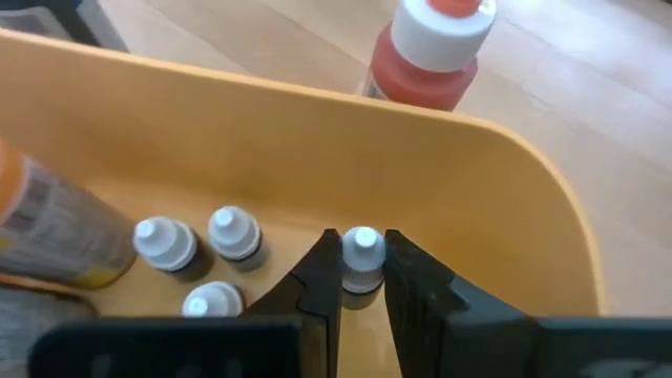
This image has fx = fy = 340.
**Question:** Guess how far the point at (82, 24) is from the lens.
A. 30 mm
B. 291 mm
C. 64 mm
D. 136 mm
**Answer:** D

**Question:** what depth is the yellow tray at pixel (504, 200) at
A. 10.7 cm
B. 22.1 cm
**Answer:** A

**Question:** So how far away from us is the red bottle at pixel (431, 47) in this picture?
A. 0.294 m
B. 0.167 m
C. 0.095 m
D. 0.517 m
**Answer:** C

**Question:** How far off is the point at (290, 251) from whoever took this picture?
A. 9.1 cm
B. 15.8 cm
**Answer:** B

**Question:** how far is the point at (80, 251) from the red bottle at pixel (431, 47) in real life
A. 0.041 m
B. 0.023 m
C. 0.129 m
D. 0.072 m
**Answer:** C

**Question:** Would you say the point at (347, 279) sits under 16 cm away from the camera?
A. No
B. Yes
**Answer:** B

